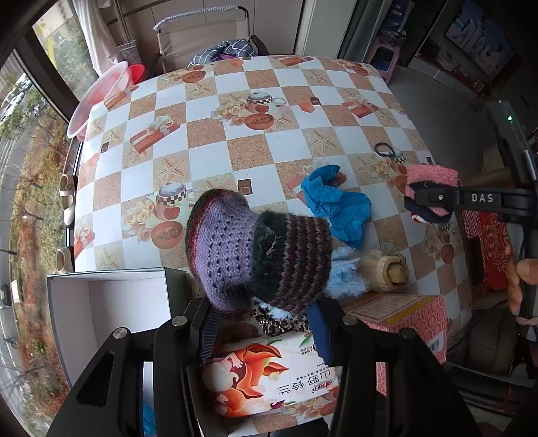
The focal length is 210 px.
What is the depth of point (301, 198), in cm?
30.3
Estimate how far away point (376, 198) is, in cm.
31.2
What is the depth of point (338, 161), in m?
0.323
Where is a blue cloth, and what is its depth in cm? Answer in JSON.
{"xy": [346, 210], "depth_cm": 28.4}
